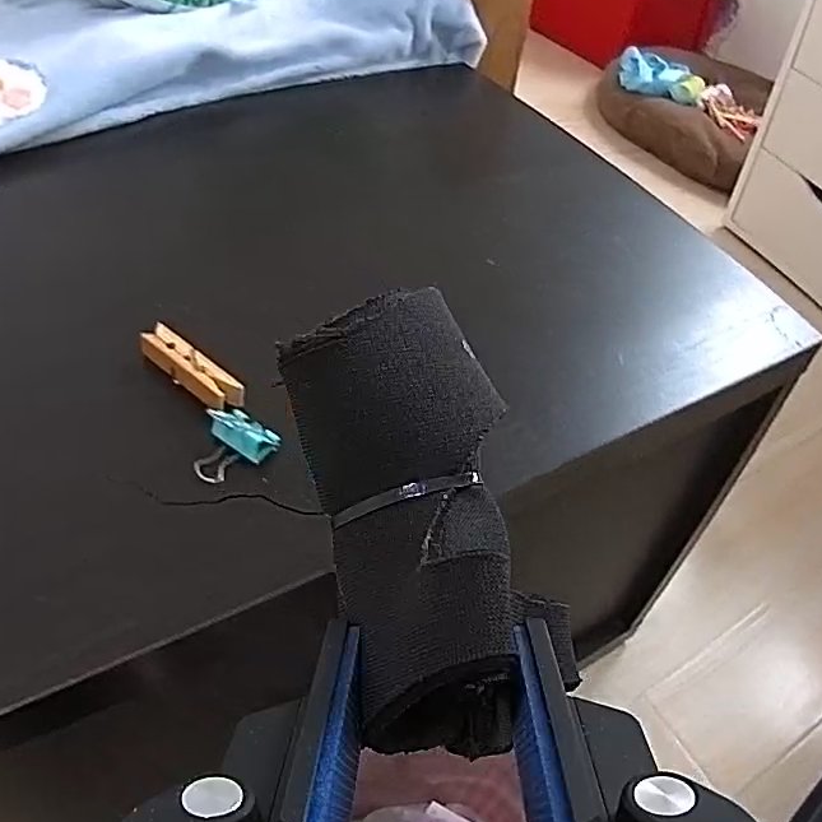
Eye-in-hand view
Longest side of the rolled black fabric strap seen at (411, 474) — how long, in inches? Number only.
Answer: 3
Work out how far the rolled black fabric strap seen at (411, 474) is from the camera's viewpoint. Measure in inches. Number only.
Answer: 5
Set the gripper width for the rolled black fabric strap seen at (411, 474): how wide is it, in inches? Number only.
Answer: 1
